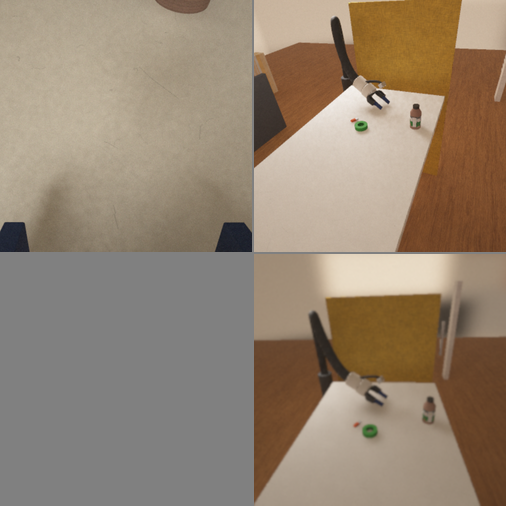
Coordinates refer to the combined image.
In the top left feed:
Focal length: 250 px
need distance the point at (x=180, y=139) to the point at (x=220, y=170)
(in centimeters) 2.6 centimeters
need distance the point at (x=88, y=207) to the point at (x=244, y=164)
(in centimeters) 8.8 centimeters
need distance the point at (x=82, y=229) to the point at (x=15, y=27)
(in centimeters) 15.7 centimeters
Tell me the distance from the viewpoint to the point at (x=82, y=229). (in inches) The camera is 4.3 inches from the point at (x=82, y=229).
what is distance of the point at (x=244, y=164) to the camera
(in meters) I'd estimate 0.144 meters.
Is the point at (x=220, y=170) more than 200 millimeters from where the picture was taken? no
